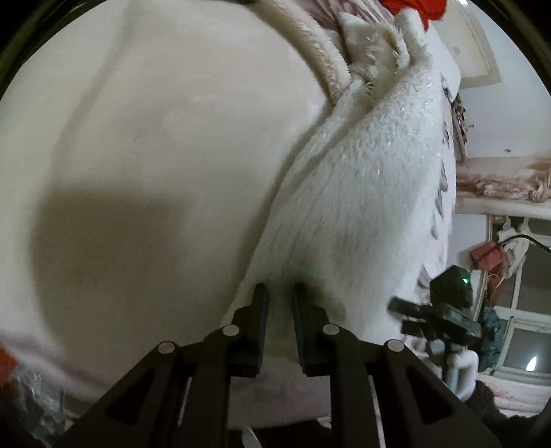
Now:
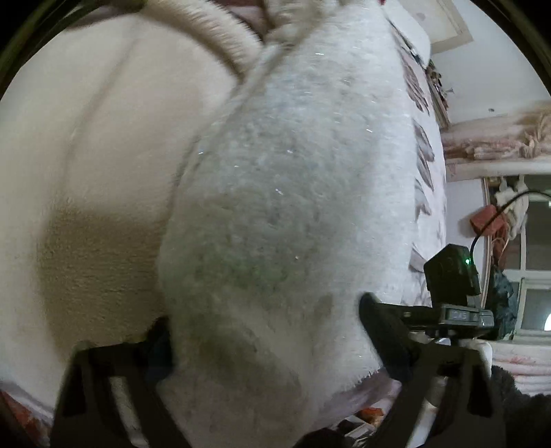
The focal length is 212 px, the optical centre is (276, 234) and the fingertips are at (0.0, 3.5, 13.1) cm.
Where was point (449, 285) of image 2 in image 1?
[449, 295]
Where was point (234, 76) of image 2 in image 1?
[325, 93]
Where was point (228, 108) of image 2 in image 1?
[334, 126]
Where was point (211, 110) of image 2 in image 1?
[311, 117]
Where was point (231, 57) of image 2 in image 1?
[327, 79]
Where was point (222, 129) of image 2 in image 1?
[332, 141]
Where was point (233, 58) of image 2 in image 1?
[329, 80]
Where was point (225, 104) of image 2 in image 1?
[326, 119]
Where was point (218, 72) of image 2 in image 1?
[316, 88]
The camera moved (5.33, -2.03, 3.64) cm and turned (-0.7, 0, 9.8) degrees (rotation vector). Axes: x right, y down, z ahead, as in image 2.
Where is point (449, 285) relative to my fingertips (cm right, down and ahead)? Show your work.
Same point in image 1: (449, 295)
Lens distortion: too large to triangulate
Depth by eye: about 17.6 cm
Right of the camera: about 19.8 cm
Down from the camera: about 5.9 cm
From the fingertips = (right, down, depth) - fingertips = (19.8, 5.9, 17.6) - (0.0, 3.5, 13.1) = (19.8, 2.4, 4.5) cm
Between the fingers? no
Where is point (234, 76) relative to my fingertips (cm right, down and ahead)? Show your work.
Same point in image 1: (325, 93)
Lens distortion: too large to triangulate
Depth by eye: about 12.0 cm
Right of the camera: about -3.1 cm
Down from the camera: about -11.4 cm
From the fingertips = (right, down, depth) - fingertips = (-3.1, -11.4, 12.0) - (0.0, 3.5, 13.1) = (-3.1, -14.9, -1.1) cm
Between the fingers? no
